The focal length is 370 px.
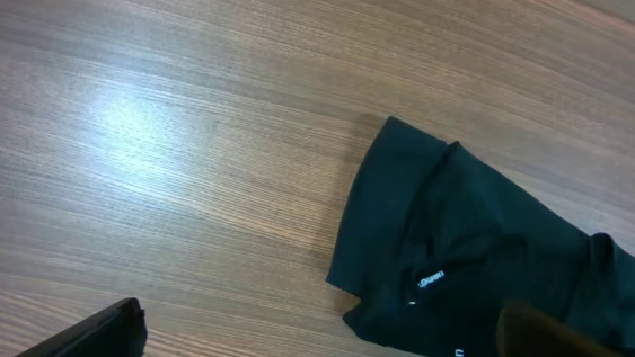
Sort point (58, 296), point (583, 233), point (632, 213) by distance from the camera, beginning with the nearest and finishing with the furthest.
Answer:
1. point (58, 296)
2. point (583, 233)
3. point (632, 213)

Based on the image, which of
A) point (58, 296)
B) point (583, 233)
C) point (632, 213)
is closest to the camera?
point (58, 296)

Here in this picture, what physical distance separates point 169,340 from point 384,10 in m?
0.425

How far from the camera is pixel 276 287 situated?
38.2 centimetres

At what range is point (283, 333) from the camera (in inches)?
14.92

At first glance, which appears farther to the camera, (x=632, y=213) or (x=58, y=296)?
(x=632, y=213)

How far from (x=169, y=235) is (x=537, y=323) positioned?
0.358m

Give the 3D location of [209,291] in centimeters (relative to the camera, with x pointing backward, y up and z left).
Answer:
(-37.4, -11.6, 11.1)

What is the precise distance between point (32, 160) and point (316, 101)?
0.956 ft

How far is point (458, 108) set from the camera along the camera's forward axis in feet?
1.384

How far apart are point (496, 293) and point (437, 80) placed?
9.61 inches

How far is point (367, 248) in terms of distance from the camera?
1.250 feet

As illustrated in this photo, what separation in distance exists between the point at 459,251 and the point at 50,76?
0.453 m

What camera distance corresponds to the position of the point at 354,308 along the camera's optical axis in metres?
0.384

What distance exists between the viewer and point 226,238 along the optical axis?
380 millimetres

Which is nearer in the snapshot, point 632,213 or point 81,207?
point 81,207

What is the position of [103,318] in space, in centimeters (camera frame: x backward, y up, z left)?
(-7.9, -3.1, 4.7)

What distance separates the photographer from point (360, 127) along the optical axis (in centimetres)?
40.6

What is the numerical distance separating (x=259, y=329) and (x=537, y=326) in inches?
13.47

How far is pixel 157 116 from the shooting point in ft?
1.254

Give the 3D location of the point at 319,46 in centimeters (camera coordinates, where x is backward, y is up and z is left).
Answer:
(-40.9, 14.6, -0.3)

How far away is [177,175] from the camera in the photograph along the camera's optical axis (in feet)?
1.246

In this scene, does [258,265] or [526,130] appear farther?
[526,130]
